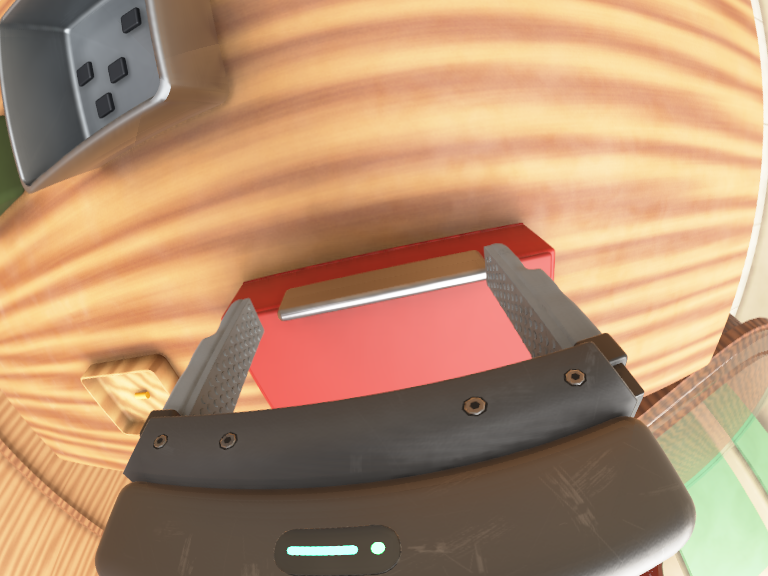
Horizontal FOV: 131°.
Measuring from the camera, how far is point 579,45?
16.8 centimetres

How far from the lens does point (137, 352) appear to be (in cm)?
27.9

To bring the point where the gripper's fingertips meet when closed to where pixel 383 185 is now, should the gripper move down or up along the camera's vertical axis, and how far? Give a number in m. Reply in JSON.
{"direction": "up", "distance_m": 0.070}

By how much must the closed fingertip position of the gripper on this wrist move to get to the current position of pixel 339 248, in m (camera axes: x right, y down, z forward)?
(-0.024, -0.030, 0.087)

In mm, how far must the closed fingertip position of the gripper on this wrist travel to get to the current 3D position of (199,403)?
87

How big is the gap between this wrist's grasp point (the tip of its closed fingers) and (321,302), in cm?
3.5

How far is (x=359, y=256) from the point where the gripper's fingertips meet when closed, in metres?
0.091

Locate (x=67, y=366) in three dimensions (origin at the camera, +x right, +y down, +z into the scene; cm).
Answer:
(-41.3, 10.2, 29.0)

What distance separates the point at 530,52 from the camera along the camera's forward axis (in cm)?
17.4

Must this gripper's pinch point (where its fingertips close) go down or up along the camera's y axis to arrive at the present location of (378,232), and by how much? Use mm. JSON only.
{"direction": "up", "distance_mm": 40}

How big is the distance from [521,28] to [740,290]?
2.478m

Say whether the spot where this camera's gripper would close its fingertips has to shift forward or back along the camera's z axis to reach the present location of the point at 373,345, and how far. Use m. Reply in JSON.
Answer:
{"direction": "forward", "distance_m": 0.057}

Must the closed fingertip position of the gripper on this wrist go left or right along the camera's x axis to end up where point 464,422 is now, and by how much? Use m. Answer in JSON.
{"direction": "right", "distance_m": 0.022}

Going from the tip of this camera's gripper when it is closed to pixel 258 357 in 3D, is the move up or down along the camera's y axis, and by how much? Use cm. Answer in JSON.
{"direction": "down", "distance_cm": 4.5}

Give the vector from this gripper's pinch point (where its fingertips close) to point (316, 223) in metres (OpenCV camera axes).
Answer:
(-0.040, -0.046, 0.076)

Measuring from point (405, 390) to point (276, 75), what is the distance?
0.678 feet

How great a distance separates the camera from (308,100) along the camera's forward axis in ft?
0.616

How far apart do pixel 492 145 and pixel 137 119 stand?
214mm

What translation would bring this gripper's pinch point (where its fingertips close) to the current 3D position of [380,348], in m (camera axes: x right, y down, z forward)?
(0.006, 0.037, 0.059)

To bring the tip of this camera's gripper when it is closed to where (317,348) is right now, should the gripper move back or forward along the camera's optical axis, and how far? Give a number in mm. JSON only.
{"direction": "forward", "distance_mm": 57}
